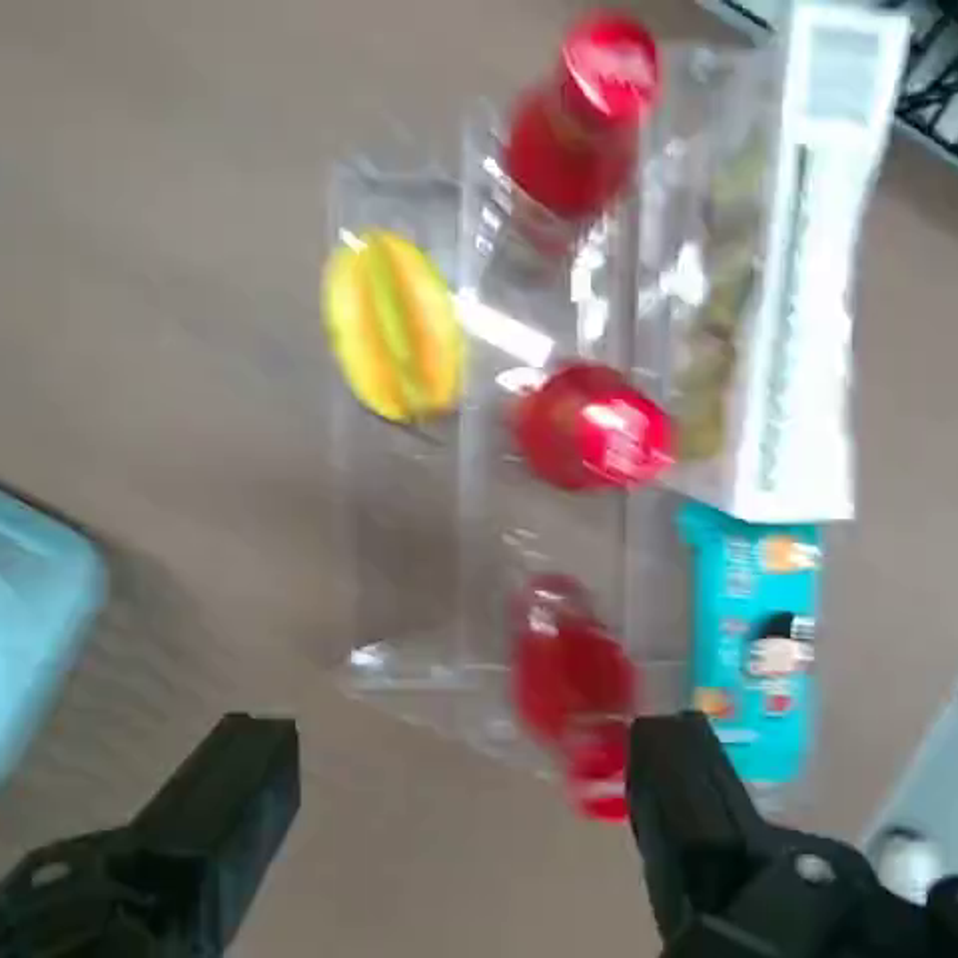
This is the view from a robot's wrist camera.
breadth of the larger yellow-orange fruit: 70mm
true length of the larger yellow-orange fruit: 104mm
the larger yellow-orange fruit distance from lens: 397mm
